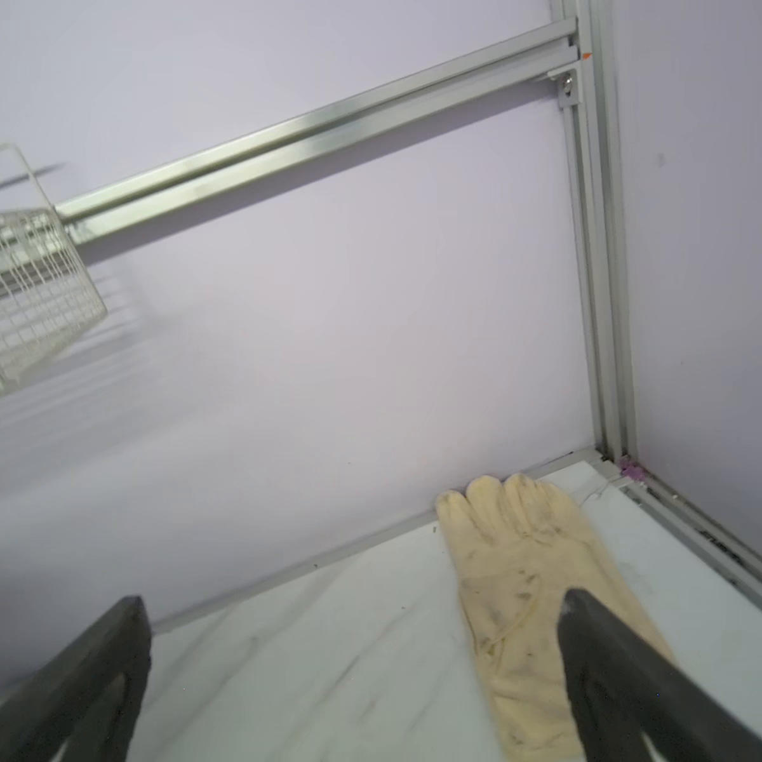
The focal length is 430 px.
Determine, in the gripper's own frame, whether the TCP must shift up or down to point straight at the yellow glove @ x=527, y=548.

Move down.

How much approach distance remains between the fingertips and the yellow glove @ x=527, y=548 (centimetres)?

The yellow glove @ x=527, y=548: 23.0 cm.

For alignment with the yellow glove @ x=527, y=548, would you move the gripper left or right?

Pretty sure it's right.

